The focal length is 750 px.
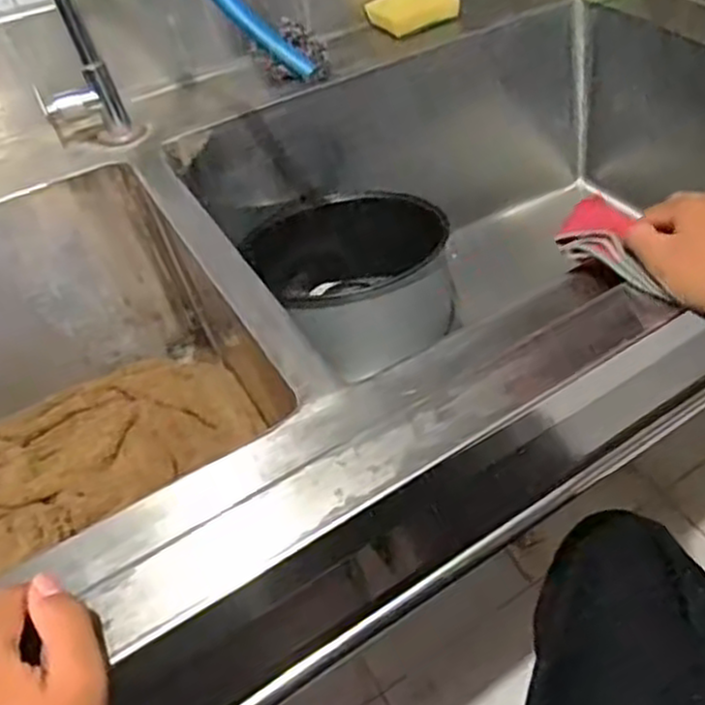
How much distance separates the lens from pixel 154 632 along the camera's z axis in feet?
1.41

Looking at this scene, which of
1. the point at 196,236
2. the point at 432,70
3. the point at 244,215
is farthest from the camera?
the point at 432,70

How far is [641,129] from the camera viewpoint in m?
1.05

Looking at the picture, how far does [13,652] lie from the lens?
0.39m

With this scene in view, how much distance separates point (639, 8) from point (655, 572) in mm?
733

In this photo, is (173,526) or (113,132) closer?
(173,526)

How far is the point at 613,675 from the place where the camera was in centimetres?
61.6

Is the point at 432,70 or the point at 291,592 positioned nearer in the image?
the point at 291,592

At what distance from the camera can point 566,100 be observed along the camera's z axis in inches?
42.33

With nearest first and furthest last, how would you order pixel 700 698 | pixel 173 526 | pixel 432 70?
pixel 173 526, pixel 700 698, pixel 432 70

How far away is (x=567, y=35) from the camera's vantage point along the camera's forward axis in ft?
3.33

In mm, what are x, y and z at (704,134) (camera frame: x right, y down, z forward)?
(497, -310, 986)

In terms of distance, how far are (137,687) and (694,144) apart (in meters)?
0.94

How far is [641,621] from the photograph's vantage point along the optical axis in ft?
2.04

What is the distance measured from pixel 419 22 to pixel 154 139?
36.6 cm

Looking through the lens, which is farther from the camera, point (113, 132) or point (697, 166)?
point (697, 166)

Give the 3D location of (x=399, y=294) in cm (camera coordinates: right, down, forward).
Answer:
(5.8, -6.7, 87.2)

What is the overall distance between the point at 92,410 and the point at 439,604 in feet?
2.26

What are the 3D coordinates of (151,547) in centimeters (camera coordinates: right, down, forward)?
(-11.3, 11.3, 47.6)

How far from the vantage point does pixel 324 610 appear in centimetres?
69.7

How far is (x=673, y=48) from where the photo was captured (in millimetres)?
944

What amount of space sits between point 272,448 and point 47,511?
1.386ft

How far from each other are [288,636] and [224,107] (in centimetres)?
56.4
